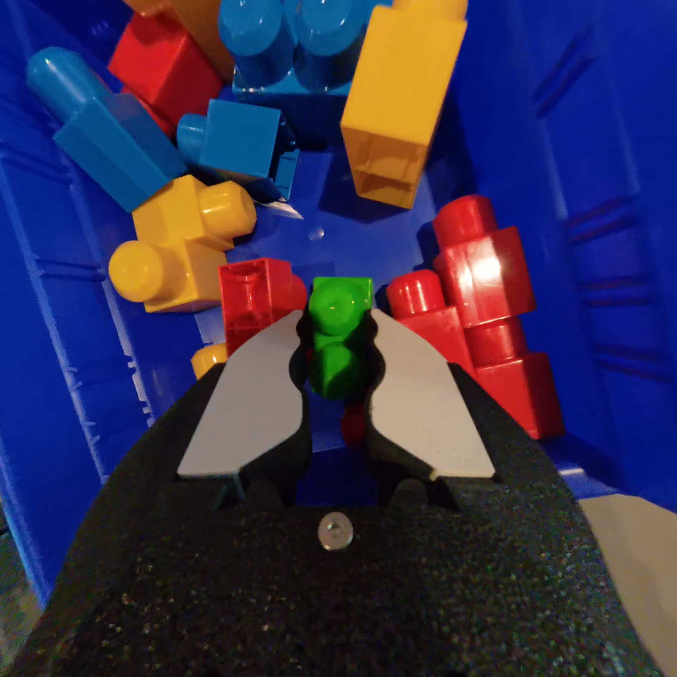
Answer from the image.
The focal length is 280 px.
* **depth of the spot at (453,357):** 13 cm
* **range the spot at (18,475) to the spot at (453,357):** 17 cm
* **the spot at (341,221) z-depth:** 16 cm
* **the spot at (318,466) depth (from camera):** 16 cm
* **range to the spot at (18,475):** 9 cm
* **camera-to-spot at (201,372) distance:** 16 cm
* **the spot at (642,303) distance to camera:** 8 cm
* **the spot at (0,38) depth:** 12 cm
